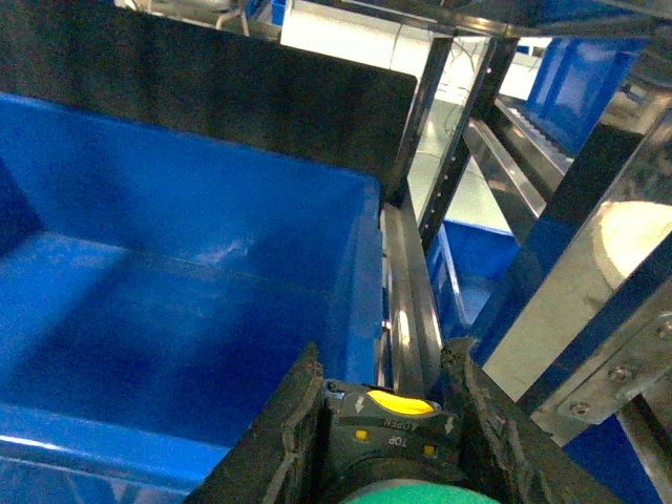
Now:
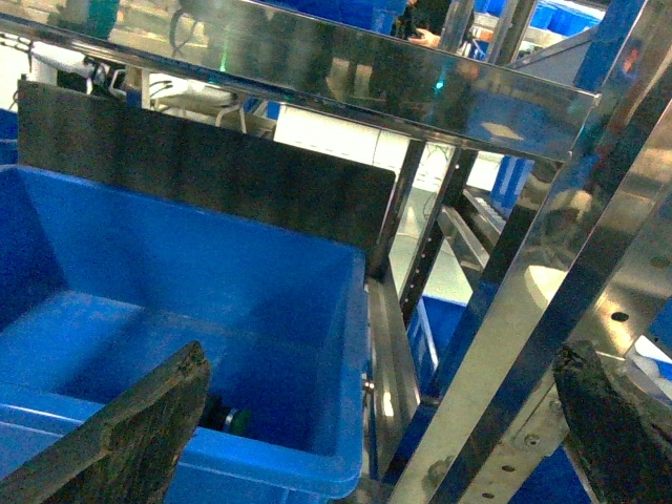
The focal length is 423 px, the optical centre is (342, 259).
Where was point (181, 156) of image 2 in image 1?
[149, 67]
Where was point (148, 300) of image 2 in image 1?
[135, 242]
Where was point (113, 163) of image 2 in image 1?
[70, 78]
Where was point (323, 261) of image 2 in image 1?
[330, 193]
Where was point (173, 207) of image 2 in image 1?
[148, 132]
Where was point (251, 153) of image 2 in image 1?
[235, 59]
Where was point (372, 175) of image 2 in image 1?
[387, 83]
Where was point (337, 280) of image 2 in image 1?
[347, 215]
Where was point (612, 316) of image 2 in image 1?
out of view
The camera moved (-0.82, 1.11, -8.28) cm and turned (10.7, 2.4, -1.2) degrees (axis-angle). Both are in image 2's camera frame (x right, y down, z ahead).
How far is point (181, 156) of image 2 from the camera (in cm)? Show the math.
In image 1: (149, 67)
Lens distortion: small
With the camera's turn undone = (149, 67) rotated by (-10.7, -2.4, 1.2) degrees = (144, 149)
Parallax in x = 144 - 181 = -37 px
Pixels from centre = 144 - 342 = -198 px
Depth = (focal length * move right - pixels from centre * move ahead) / parallax = (423 * (-0.82) - (-198) * (-8.28)) / (-37) = (-346.86 - 1639.44) / (-37) = -1986.3 / (-37) = 53.7 cm
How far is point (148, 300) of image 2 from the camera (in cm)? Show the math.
In image 1: (135, 242)
Lens distortion: small
With the camera's turn undone = (135, 242) rotated by (-10.7, -2.4, 1.2) degrees = (110, 317)
Parallax in x = 110 - 148 = -38 px
Pixels from centre = 110 - 342 = -232 px
Depth = (focal length * move right - pixels from centre * move ahead) / parallax = (423 * (-0.82) - (-232) * (-8.28)) / (-38) = (-346.86 - 1920.96) / (-38) = -2267.82 / (-38) = 59.7 cm
